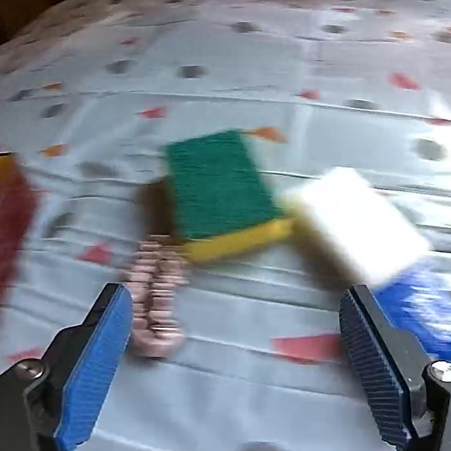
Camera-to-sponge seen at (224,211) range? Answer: 0.265m
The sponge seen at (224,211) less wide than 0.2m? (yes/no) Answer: yes
